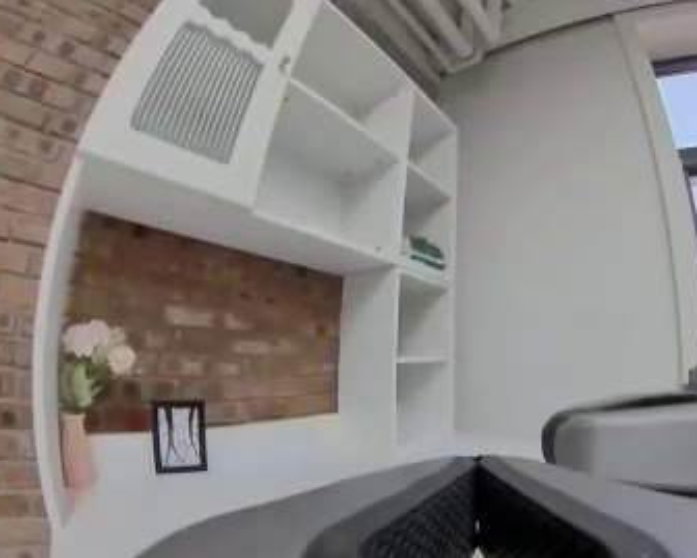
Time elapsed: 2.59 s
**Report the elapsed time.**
2.59 s

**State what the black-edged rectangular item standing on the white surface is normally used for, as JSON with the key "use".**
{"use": "displaying a picture or photo"}

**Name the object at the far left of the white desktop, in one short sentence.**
It is a pink vase holding pale flowers.

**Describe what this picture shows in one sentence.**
A wrist or gripper camera looks at a white desk and shelving unit against a brick wall, with a vase of pale flowers and a small black picture frame on the desk.

**Give me the depth of the point at column 500, row 162. Reply in plain English.**
The camera is 1342 mm from the point at column 500, row 162.

